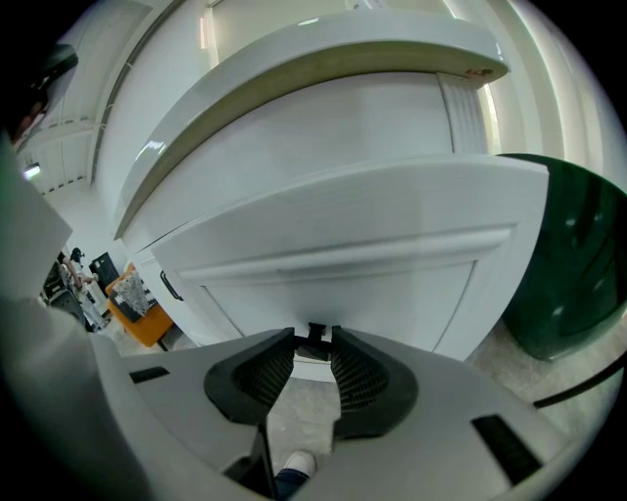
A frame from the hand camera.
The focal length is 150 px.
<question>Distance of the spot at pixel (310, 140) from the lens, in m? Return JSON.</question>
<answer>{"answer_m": 0.123}</answer>
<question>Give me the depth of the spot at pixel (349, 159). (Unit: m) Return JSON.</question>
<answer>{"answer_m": 0.126}</answer>
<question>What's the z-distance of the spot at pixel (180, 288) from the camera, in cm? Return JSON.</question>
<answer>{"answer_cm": 31.9}</answer>
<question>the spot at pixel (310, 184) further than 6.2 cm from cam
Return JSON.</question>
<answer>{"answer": true}</answer>
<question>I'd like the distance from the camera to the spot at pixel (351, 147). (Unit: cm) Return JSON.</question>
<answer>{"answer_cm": 11.9}</answer>
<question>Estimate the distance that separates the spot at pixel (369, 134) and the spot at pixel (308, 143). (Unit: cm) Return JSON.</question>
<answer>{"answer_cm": 6.0}</answer>
